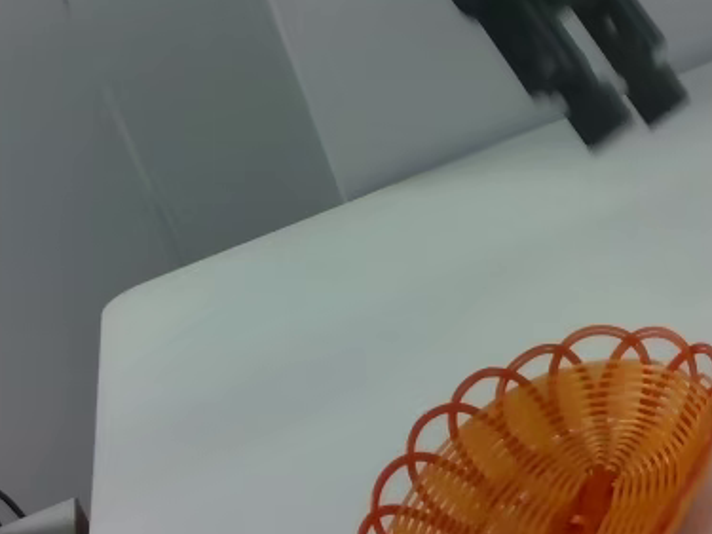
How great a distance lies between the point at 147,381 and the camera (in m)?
0.724

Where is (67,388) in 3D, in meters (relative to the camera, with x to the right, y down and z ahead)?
(-0.343, 0.145, 1.381)

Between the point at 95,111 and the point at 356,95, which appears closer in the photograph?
the point at 356,95

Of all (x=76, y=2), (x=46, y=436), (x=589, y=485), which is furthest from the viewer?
(x=46, y=436)

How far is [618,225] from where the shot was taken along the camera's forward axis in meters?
0.697

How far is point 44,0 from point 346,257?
1.868 feet

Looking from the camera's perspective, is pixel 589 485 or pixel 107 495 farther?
pixel 107 495

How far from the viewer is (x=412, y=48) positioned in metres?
0.880

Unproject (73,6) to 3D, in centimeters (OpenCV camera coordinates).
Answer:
(-29.2, -26.9, 119.8)

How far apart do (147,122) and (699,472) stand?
3.066 ft

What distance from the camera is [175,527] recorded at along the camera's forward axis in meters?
0.560

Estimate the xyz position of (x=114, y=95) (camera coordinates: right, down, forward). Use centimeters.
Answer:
(-25.8, -18.3, 124.1)

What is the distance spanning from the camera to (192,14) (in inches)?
47.78

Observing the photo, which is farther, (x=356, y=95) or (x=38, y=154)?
(x=38, y=154)

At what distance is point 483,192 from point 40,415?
2.540 ft

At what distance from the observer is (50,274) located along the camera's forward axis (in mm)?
1321

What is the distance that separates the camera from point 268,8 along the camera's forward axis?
0.870m

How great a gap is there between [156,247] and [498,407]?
858mm

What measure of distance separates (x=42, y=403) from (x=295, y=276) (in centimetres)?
69.2

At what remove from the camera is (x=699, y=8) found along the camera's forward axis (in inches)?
35.24

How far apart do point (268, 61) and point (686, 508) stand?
910mm

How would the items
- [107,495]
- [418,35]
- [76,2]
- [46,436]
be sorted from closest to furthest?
[107,495], [418,35], [76,2], [46,436]

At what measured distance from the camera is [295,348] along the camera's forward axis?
0.695 metres
